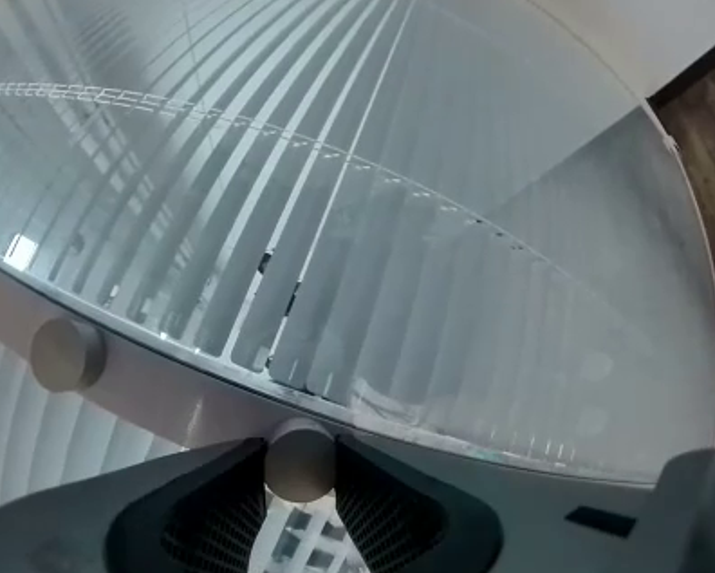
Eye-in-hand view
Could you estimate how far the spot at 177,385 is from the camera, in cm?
Around 8.8 centimeters.

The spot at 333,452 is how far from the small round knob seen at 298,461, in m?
Approximately 0.013 meters.

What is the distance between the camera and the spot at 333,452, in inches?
Maybe 3.5 inches.

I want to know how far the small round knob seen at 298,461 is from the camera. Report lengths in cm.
Around 8.6 centimeters.

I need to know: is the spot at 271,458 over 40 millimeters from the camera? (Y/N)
Y

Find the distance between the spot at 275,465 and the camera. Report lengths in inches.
Maybe 3.3 inches.

